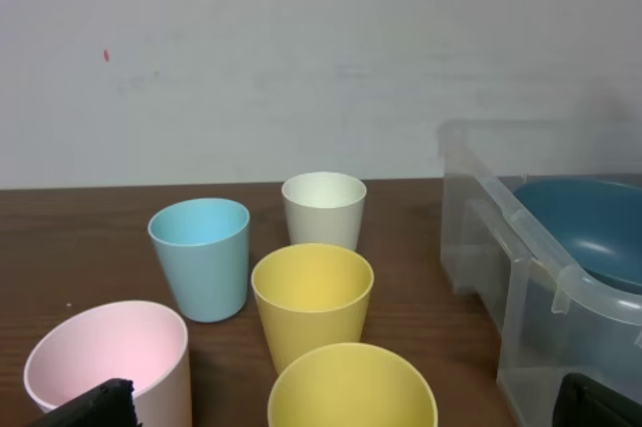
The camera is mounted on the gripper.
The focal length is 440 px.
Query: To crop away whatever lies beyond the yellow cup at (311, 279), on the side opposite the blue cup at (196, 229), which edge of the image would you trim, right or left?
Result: Right
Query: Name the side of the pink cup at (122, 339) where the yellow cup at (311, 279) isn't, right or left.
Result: Left
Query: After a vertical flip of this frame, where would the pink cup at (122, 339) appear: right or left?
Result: Left
